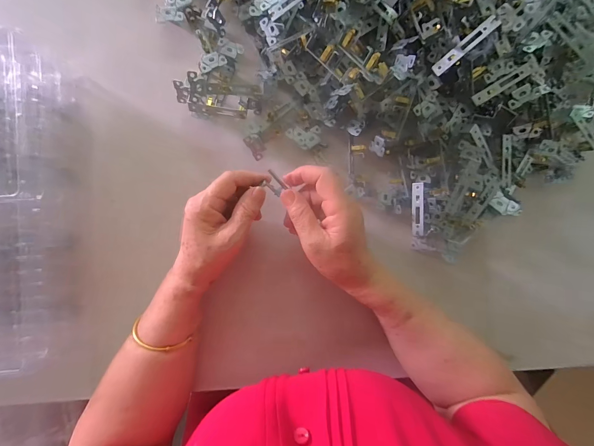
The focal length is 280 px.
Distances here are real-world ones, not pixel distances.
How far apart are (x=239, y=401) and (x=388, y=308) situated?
172 millimetres

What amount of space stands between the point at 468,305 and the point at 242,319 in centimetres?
32.5

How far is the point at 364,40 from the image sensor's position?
1.177 feet

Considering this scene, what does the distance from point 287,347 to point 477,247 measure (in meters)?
0.307

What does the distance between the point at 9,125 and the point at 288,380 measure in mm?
401

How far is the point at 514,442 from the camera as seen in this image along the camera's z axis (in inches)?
9.20

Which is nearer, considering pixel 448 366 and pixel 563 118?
pixel 448 366

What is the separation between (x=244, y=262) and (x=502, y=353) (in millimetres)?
385

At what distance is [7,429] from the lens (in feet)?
1.501

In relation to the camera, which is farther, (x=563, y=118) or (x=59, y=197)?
(x=563, y=118)

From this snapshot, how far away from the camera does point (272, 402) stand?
246mm

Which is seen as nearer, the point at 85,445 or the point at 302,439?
the point at 302,439

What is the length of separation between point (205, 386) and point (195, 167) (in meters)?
0.277

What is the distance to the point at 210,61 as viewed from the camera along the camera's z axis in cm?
34.7

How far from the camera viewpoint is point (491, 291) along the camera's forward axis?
417mm

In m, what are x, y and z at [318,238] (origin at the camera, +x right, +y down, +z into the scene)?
(0.022, 0.015, 0.283)

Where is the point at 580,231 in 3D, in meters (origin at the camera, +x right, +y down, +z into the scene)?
(0.477, 0.014, 0.474)

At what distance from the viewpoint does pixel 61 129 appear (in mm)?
335

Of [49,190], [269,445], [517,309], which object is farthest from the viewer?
[517,309]

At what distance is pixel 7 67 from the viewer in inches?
11.87

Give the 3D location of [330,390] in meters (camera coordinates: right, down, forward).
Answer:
(0.030, 0.150, 0.253)

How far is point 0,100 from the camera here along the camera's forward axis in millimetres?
304

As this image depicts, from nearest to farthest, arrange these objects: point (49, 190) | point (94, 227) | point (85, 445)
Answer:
point (85, 445), point (49, 190), point (94, 227)
